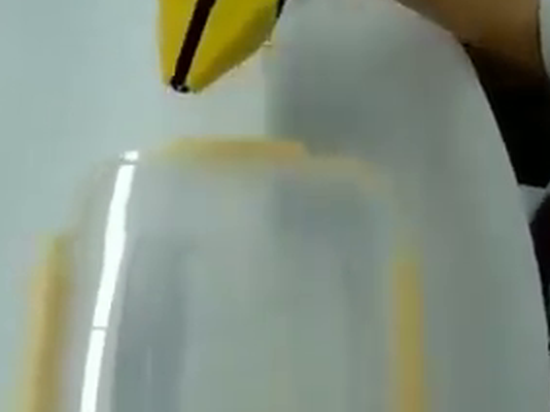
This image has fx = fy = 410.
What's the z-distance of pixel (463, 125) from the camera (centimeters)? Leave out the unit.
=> 30.1
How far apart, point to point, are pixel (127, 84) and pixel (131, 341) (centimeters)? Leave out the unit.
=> 19.6
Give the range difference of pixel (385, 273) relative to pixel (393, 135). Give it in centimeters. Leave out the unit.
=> -5.2
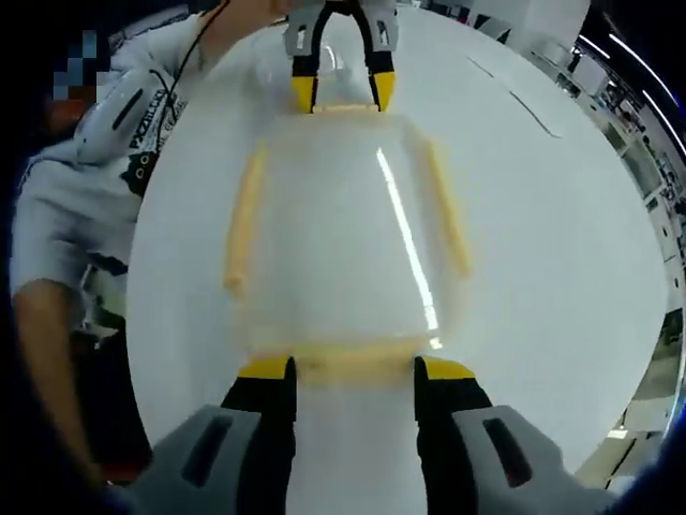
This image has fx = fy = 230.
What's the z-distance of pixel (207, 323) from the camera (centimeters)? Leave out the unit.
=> 12.7
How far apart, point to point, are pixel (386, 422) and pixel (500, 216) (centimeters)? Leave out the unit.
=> 17.4
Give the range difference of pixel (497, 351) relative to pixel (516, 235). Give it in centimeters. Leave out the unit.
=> -2.9
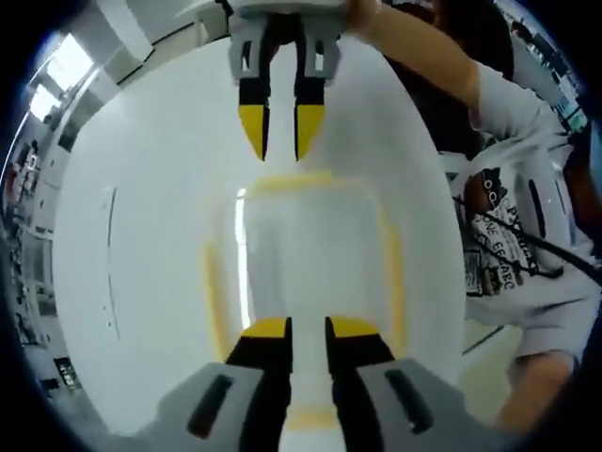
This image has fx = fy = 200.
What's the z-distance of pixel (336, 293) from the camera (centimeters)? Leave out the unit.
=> 20.5
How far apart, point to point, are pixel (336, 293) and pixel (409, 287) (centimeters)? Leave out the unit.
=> 8.8
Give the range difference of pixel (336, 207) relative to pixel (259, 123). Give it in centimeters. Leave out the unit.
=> 8.5
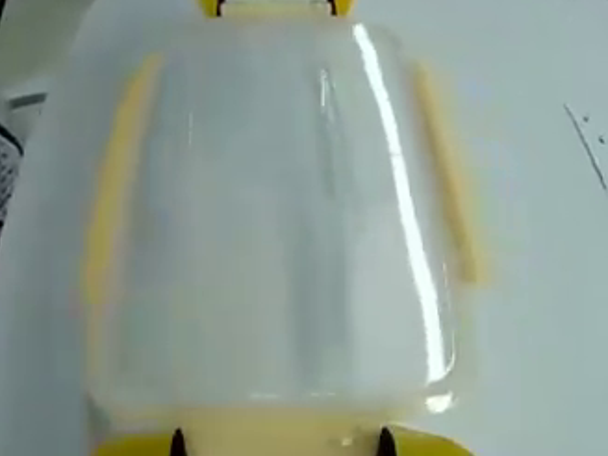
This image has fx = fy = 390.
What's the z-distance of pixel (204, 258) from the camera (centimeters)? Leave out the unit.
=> 20.3
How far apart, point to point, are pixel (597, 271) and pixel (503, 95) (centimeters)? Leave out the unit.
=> 20.2
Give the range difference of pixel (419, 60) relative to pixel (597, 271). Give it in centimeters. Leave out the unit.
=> 8.6
